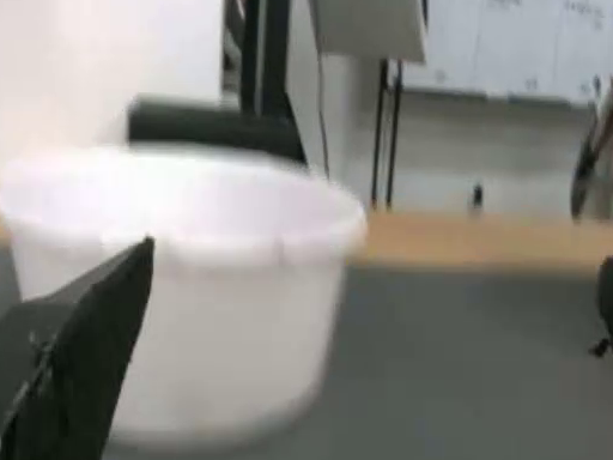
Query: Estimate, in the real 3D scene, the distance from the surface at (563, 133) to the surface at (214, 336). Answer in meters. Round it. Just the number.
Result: 3.36
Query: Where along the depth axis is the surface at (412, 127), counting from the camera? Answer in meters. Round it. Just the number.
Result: 3.12
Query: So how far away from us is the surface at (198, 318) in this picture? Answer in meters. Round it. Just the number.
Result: 0.30
